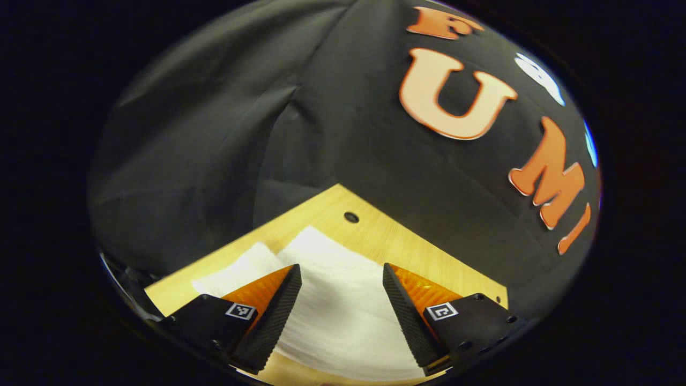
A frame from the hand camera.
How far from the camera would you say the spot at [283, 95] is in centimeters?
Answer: 44.4 centimeters
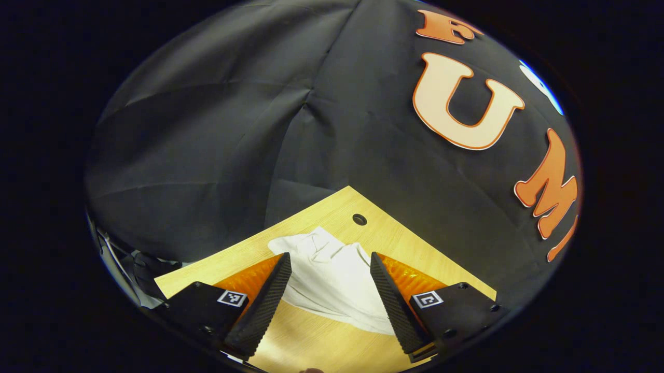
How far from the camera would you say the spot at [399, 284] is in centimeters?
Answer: 8.5 centimeters
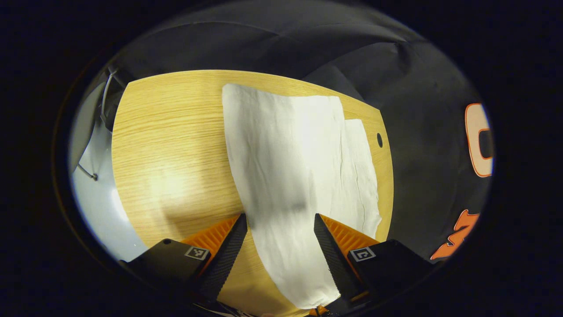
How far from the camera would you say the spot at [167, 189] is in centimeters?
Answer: 10.7 centimeters
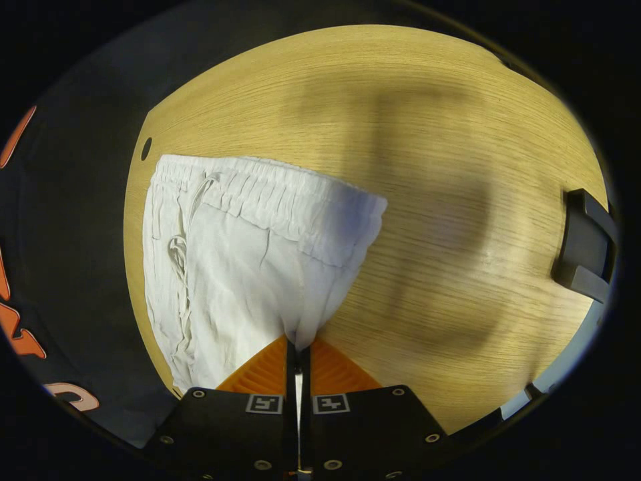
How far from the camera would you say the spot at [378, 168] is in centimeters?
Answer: 10.9 centimeters
